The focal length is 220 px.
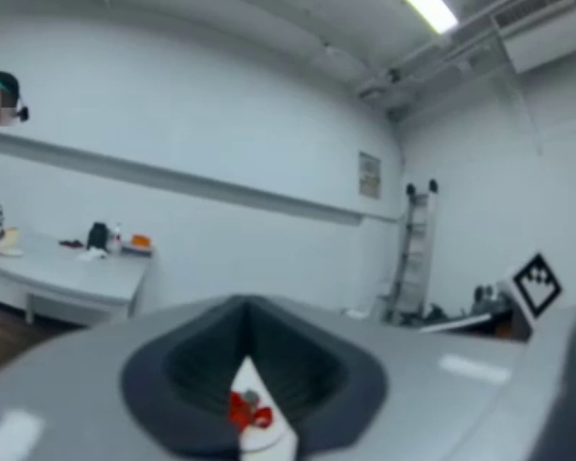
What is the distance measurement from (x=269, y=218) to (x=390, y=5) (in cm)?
251.1

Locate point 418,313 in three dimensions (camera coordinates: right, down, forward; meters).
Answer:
(1.567, 1.024, 2.542)

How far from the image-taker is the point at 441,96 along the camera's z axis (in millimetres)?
2428

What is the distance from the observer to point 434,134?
8.525 feet

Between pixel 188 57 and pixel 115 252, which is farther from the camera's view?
pixel 188 57

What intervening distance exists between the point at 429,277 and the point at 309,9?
3.333 meters

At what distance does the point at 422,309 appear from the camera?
2.548 metres

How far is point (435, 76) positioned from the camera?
7.977ft

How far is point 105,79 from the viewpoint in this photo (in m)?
1.133

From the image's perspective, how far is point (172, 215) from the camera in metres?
1.635

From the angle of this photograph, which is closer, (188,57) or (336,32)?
(188,57)

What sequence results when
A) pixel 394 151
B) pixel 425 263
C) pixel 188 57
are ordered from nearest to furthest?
pixel 188 57 → pixel 425 263 → pixel 394 151

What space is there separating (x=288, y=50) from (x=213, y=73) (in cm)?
98.2

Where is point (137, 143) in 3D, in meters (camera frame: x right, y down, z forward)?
(-1.171, -0.658, 1.361)

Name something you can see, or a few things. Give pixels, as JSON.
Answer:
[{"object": "strawberries", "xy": [248, 409]}]

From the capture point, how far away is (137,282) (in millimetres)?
880

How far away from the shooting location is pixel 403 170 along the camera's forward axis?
9.933 feet

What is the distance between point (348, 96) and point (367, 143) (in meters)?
0.664
